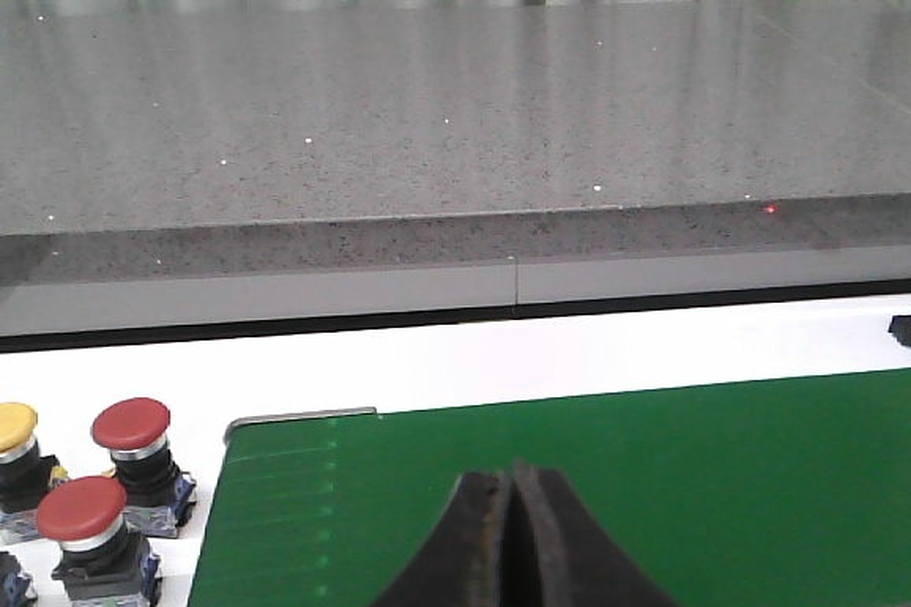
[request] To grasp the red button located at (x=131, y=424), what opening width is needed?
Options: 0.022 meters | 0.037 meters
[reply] 0.037 meters
